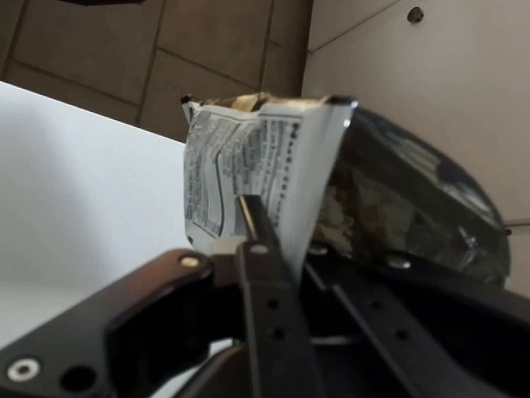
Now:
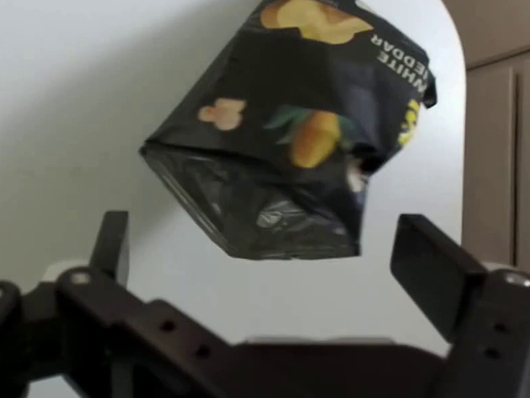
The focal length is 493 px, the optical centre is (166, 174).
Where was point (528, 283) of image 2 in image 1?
on the gripper
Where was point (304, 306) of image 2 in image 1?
out of view
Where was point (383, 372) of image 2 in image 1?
on the gripper
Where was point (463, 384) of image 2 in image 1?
on the gripper
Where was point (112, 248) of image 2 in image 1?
on the gripper
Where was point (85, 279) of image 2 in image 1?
on the gripper
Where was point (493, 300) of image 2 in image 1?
on the gripper
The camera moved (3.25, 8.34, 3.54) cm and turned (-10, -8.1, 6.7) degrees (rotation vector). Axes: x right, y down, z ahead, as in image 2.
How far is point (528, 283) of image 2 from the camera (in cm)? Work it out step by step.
Match in image 1: it moves with the camera, so can't triangulate
Depth ~ 11.2 cm
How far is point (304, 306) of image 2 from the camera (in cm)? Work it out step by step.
Match in image 1: out of view, so can't triangulate
Depth ~ 29.8 cm
